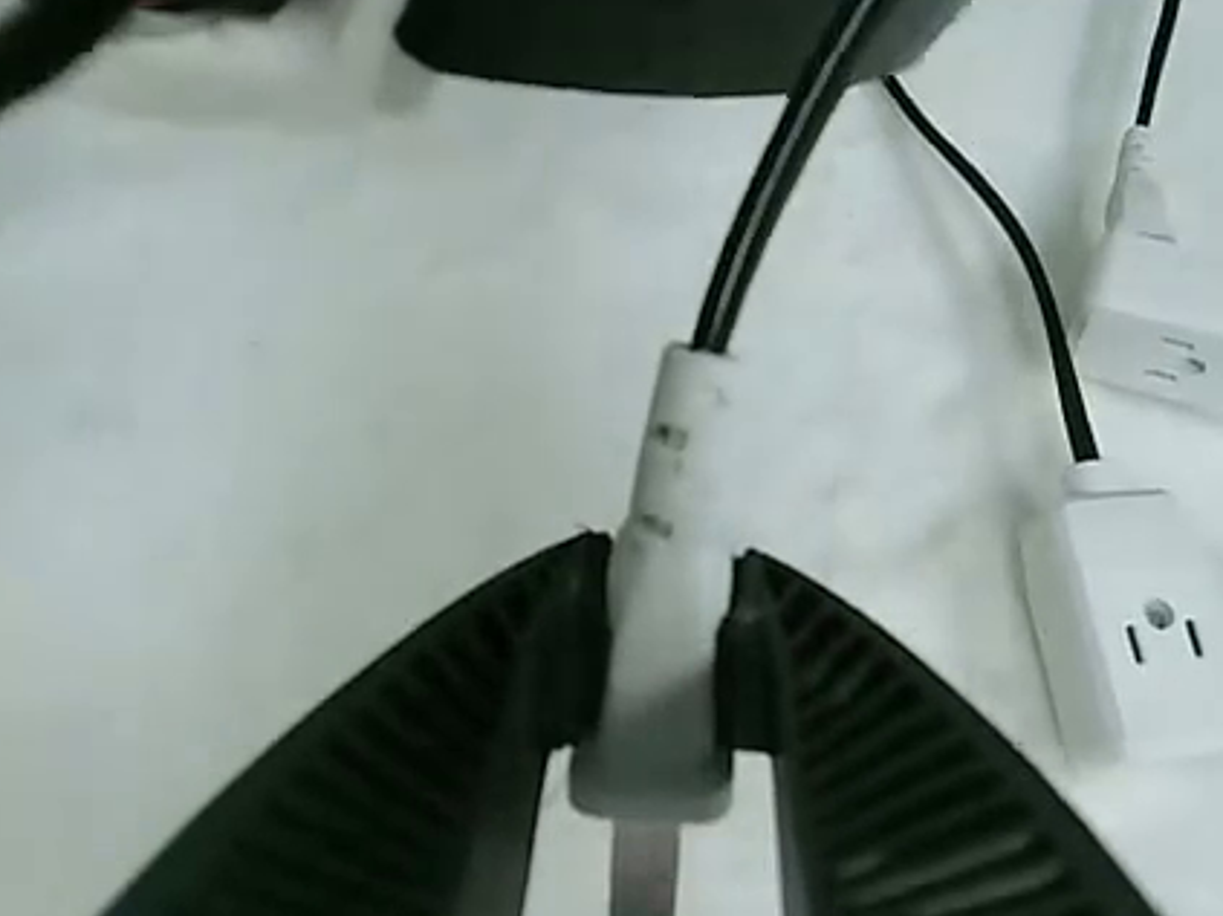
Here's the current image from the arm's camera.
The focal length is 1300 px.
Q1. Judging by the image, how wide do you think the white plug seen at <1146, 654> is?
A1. Approximately 3.7 centimeters

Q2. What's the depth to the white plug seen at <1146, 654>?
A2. Approximately 23.8 centimeters

